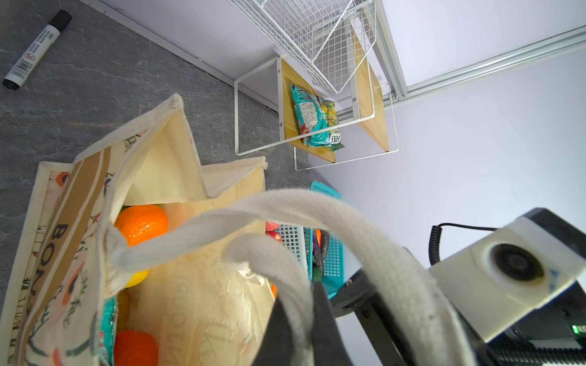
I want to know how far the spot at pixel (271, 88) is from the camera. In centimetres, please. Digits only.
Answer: 64.0
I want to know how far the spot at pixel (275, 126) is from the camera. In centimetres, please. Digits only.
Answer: 71.8
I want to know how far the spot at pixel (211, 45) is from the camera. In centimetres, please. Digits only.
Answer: 48.4
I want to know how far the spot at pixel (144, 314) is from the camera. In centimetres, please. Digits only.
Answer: 29.4
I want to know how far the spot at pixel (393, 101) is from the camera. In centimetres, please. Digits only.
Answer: 75.7
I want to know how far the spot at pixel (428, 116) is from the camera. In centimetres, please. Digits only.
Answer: 71.0
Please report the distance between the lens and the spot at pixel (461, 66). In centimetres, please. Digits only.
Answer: 62.2
